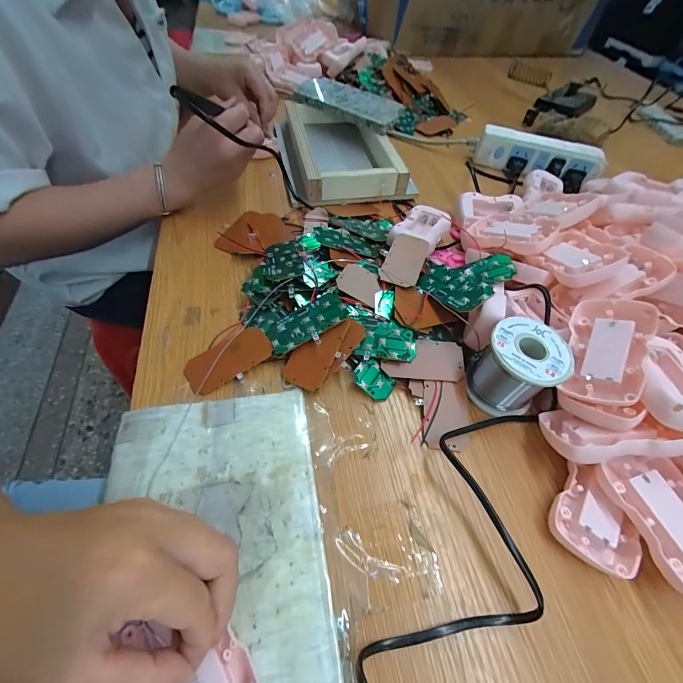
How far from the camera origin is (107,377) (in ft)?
3.594

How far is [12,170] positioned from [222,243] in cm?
19.7

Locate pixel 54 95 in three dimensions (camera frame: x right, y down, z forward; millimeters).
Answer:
(-293, -251, 343)

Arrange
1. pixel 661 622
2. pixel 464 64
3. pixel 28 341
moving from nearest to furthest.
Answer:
pixel 661 622 → pixel 464 64 → pixel 28 341

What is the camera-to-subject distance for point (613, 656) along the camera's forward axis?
20.6 centimetres

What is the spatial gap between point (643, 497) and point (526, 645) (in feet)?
0.421

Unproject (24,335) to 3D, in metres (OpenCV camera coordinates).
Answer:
(-1.080, -0.020, 1.144)

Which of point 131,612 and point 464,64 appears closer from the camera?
point 131,612

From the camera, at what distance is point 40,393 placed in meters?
1.064

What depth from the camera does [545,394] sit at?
297 millimetres

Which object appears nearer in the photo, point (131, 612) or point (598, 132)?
point (131, 612)

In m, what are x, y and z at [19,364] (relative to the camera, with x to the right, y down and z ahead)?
(-1.061, 0.075, 1.107)

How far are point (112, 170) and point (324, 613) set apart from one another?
50.2cm

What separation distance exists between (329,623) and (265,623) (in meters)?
0.038

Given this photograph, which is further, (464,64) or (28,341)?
(28,341)

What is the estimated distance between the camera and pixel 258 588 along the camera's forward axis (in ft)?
0.677

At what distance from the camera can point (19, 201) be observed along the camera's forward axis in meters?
0.330

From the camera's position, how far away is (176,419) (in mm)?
263

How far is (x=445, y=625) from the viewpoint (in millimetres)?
205

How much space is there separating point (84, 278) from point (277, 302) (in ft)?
1.212

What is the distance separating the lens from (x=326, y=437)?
268mm

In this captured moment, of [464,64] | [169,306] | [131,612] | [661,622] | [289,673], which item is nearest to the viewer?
[131,612]

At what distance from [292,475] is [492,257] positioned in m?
0.265
